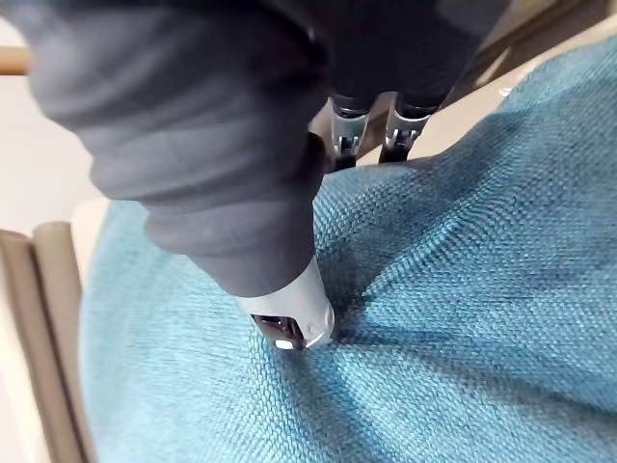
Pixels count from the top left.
For this image, determine the depth of point (595, 50). Answer in a sentence.
Relative to the camera, point (595, 50) sits at a depth of 8.7 centimeters.
Compute the norm of the vector from point (602, 281) to the cushion located at (462, 317). Answer in a sentence.
The real-world distance between point (602, 281) and the cushion located at (462, 317) is approximately 3.2 centimeters.
Compute the norm of the vector from point (561, 82) to point (479, 301). Answer in a sentence.
The direct distance between point (561, 82) and point (479, 301) works out to 7.3 centimeters.
What distance separates the cushion located at (462, 317) from the camera? Answer in a sentence.
Looking through the camera, the cushion located at (462, 317) is about 8.3 centimeters away.
how far away is point (124, 263) from the camera in this shot
Answer in a sentence.
The distance between the camera and point (124, 263) comes out to 14.7 centimeters.
Find the distance between point (415, 179) and the camera. Answer in a sentence.
Point (415, 179) sits 9.6 centimeters from the camera.
